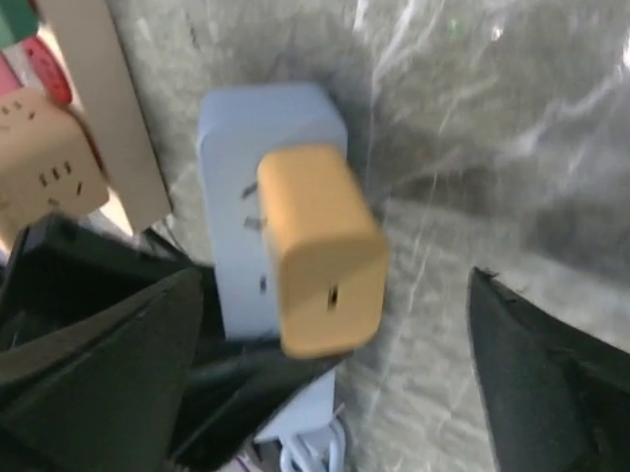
If the tan cube-shaped plug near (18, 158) were slid left in the camera's view with the gripper held still, would the two get closer? no
Which way should the camera pan to push the tan cube-shaped plug out of the frame as quickly as possible: right or left? right
